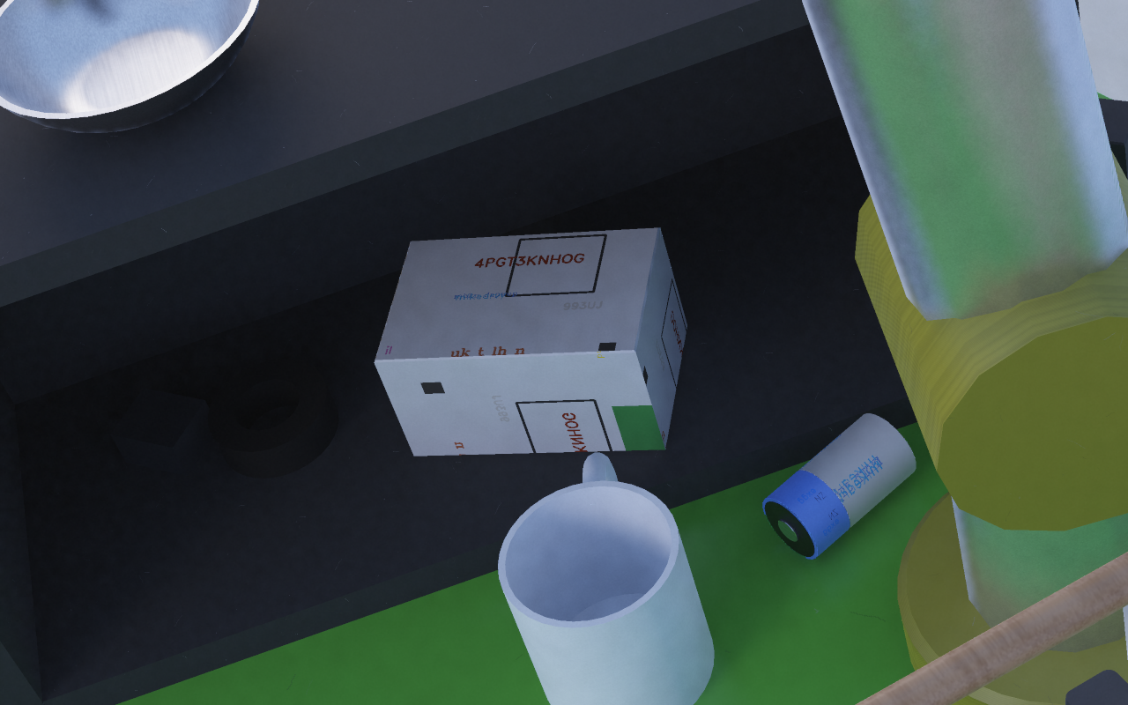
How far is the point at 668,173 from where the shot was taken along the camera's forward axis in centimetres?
112.1

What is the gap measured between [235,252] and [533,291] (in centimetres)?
17.8

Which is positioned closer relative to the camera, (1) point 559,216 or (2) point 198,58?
(2) point 198,58

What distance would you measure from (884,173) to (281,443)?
0.415 metres

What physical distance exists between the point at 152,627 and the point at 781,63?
0.403 metres

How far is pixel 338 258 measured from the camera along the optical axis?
3.628 ft

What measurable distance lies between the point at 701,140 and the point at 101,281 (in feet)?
0.991

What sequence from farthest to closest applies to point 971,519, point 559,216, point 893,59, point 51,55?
point 559,216
point 51,55
point 971,519
point 893,59

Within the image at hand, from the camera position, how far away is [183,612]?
0.995 metres

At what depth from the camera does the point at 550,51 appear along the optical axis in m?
0.829

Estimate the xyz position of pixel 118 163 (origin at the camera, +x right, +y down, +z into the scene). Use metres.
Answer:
(-0.168, -0.071, 0.844)

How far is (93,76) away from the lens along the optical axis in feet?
2.887

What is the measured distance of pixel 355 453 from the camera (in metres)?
1.038

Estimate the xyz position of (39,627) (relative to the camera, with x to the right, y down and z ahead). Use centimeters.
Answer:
(-23.7, 12.4, 100.9)

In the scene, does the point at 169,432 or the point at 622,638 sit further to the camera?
the point at 169,432

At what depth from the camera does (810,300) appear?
1.038 metres

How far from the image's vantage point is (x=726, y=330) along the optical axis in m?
1.037
